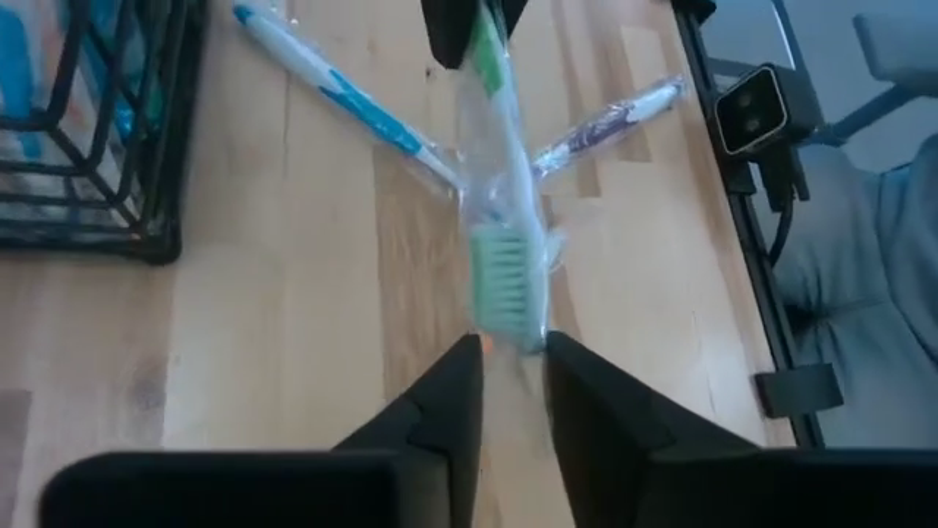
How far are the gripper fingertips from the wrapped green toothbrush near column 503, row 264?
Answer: 2.1 centimeters.
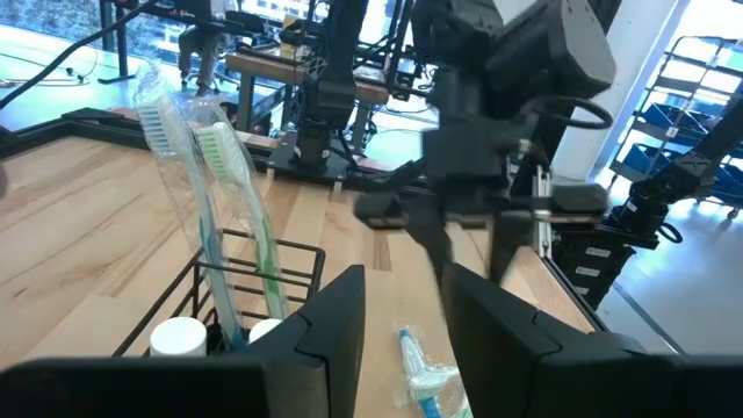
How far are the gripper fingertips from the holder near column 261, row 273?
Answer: 13.0 centimeters.
